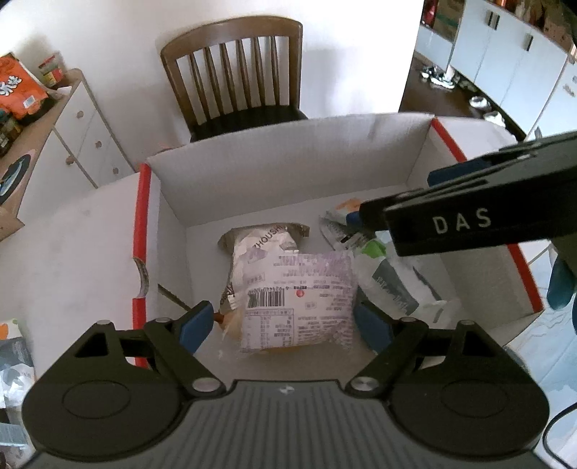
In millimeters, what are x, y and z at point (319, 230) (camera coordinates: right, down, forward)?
(35, -10, 282)

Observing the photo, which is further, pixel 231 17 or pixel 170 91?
pixel 170 91

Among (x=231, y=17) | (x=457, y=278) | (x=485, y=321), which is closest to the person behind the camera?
(x=485, y=321)

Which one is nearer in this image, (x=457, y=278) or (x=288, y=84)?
(x=457, y=278)

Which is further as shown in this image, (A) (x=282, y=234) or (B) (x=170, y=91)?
(B) (x=170, y=91)

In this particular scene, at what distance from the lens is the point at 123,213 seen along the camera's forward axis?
1.006ft

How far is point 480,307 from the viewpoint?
0.660ft

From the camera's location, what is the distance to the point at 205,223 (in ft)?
0.948

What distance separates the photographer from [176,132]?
954mm

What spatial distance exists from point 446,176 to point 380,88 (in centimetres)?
115.1

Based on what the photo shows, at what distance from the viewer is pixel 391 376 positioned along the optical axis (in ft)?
0.199

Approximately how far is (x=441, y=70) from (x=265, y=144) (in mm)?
2605

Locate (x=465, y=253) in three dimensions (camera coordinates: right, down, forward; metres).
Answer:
(0.173, 0.013, 0.219)

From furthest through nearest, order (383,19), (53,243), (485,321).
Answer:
1. (383,19)
2. (53,243)
3. (485,321)

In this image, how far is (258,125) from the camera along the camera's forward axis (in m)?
0.865

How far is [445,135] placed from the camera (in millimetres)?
210

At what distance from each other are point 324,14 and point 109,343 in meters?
1.041

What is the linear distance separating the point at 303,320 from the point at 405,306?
7.7 centimetres

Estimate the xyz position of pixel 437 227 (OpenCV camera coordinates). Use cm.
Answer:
(5.6, -0.5, 8.8)

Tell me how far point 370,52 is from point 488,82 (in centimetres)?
150.2

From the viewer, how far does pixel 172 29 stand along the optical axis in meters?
0.594

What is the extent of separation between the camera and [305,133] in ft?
0.715

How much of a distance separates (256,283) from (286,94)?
2.975 ft
